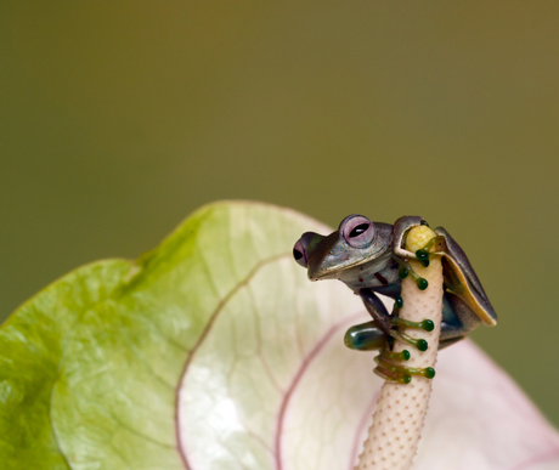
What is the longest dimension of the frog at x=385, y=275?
4.1 cm
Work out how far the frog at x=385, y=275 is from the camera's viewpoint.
18.4 cm
